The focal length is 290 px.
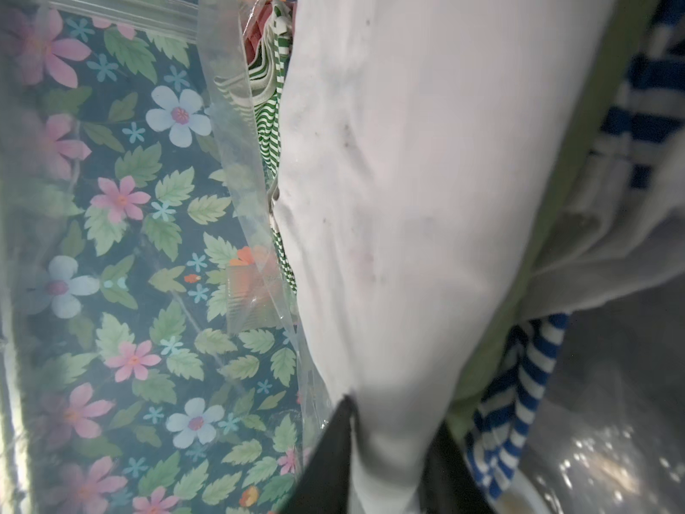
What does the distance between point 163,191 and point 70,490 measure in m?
0.480

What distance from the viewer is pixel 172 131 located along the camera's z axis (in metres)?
0.497

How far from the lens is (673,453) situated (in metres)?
0.067

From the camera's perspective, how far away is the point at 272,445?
634mm

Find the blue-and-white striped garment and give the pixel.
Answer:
(522,391)

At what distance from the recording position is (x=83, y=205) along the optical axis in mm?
479

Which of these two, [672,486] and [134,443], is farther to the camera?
[134,443]

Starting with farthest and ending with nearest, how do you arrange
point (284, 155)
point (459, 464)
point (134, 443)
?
point (134, 443) > point (284, 155) > point (459, 464)

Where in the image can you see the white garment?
[398,200]

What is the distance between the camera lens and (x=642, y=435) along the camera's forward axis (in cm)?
7.2

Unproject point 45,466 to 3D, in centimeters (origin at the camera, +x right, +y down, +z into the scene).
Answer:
(-46.0, 30.5, 50.9)

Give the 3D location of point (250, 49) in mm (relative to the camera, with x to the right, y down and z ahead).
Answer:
(-85, -183, 280)

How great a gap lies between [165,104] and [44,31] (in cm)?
15.0

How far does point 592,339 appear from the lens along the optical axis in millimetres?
83

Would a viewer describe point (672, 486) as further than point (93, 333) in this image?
No

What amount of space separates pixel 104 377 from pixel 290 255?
52.7 centimetres

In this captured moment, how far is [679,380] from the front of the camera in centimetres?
6.5

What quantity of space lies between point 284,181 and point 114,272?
0.460 metres

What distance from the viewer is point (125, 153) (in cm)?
48.4
